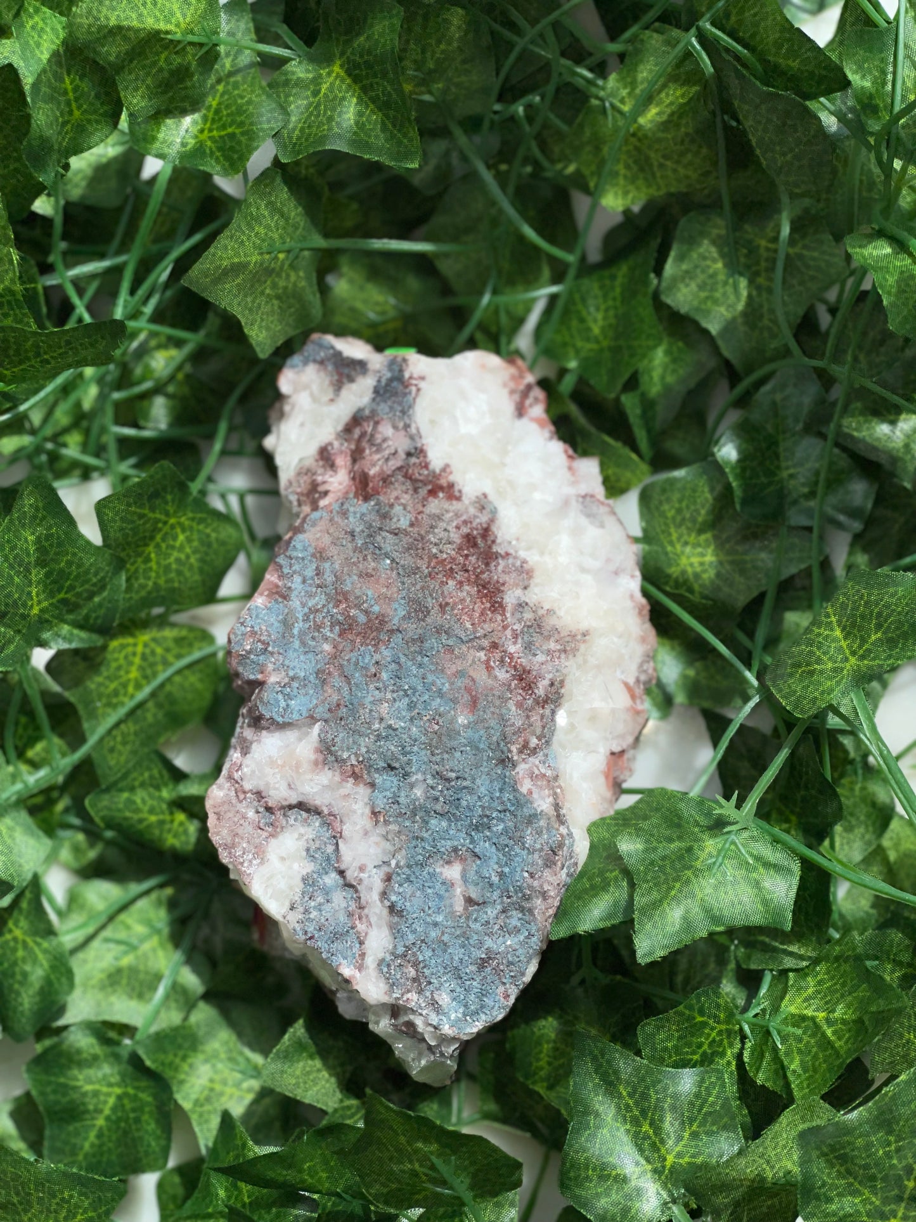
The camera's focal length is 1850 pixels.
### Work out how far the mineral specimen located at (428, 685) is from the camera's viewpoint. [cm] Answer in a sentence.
The distance from the camera to the mineral specimen located at (428, 685) is 41.2 cm.

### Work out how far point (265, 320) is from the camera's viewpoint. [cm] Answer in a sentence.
The distance from the camera to point (265, 320) is 42.5 cm.

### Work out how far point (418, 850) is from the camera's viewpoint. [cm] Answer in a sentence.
The distance from the camera to point (418, 850) is 40.6 cm.

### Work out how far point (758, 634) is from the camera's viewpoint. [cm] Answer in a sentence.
The distance from the camera to point (758, 634) is 43.8 cm.

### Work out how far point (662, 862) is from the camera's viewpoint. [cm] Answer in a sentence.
The distance from the camera to point (662, 862) is 39.4 cm.

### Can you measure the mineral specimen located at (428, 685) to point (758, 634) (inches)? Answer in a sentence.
Going straight from the mineral specimen located at (428, 685) to point (758, 634) covers 3.3 in.

